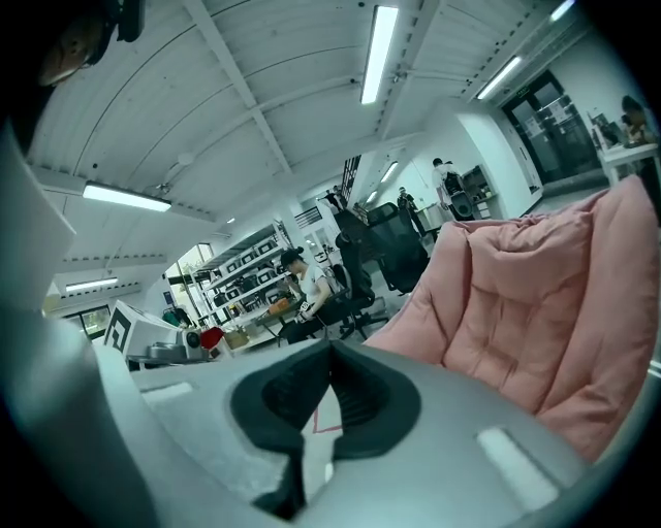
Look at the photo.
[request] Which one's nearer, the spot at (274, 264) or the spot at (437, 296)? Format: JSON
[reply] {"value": "spot at (437, 296)"}
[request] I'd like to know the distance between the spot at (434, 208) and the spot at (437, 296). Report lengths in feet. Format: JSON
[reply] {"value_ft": 14.1}
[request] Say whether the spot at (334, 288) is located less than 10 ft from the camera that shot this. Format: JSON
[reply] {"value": true}
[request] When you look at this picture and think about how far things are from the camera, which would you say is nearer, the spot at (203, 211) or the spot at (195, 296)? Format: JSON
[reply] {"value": "spot at (203, 211)"}
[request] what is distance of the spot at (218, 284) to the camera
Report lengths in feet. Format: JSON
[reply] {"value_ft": 8.2}
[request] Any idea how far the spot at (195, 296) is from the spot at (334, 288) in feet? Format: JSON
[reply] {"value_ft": 20.9}
